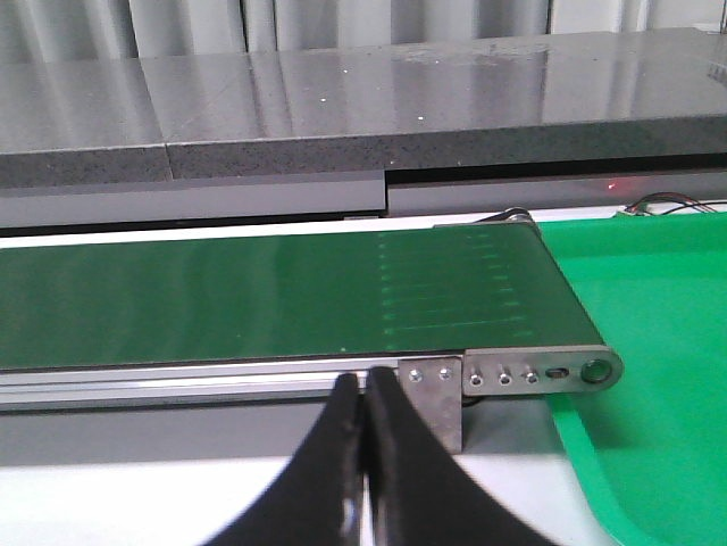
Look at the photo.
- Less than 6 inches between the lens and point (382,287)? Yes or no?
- no
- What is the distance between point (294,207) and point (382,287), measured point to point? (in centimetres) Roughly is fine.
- 29 centimetres
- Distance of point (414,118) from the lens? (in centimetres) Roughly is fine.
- Estimated at 61 centimetres.
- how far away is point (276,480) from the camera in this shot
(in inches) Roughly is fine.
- The camera is 3 inches from point (276,480).
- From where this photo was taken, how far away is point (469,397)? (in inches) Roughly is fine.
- Somewhere near 12 inches.
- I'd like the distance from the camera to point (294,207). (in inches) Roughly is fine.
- Close to 24 inches.
